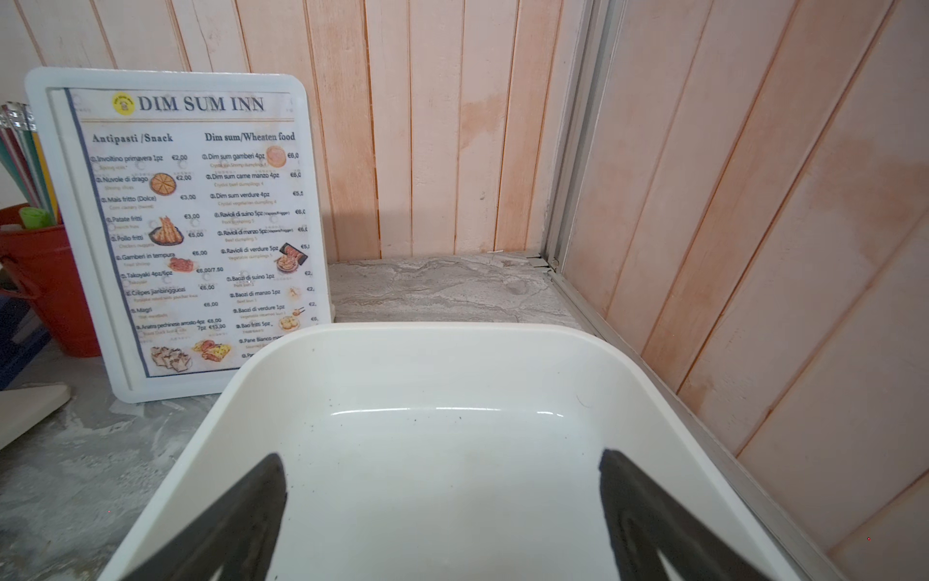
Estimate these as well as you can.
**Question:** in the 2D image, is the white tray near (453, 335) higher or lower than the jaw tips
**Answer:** Higher.

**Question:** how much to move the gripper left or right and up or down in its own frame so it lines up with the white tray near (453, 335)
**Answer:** Right: 0.1 in, down: 1.7 in.

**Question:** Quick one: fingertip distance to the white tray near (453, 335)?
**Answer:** Approx. 5.3 in.

